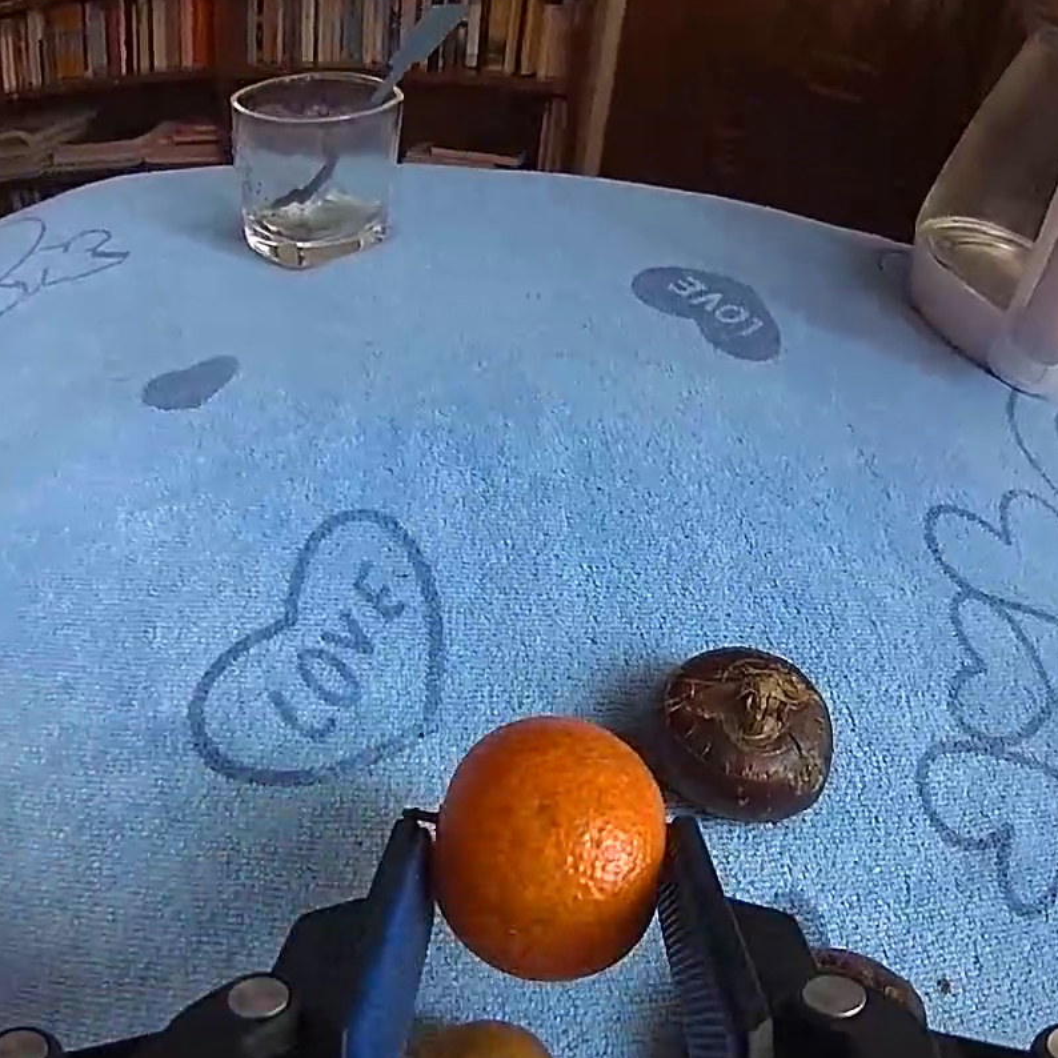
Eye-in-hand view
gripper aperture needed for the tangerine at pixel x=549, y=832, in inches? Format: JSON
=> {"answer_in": 1.2}
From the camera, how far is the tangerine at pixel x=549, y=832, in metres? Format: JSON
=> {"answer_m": 0.105}
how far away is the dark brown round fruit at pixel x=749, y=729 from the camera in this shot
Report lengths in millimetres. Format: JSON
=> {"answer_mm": 168}
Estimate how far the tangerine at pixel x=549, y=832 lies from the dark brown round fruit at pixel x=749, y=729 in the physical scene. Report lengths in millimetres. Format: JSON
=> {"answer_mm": 76}
